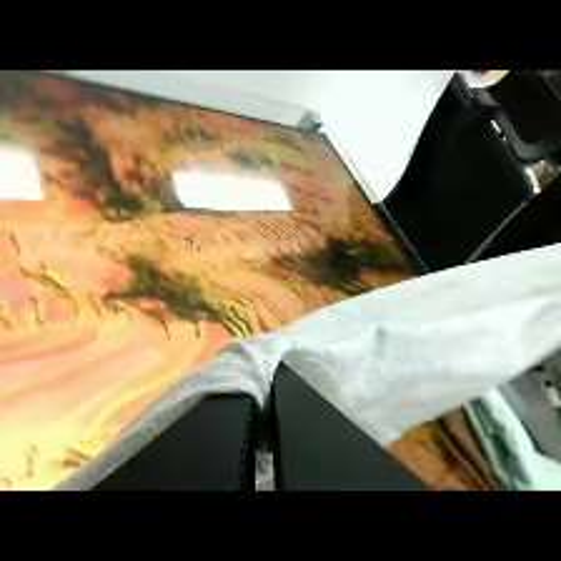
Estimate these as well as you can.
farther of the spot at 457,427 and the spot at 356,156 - the spot at 356,156
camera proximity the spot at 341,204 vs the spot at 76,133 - the spot at 76,133
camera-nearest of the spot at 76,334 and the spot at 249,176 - the spot at 76,334
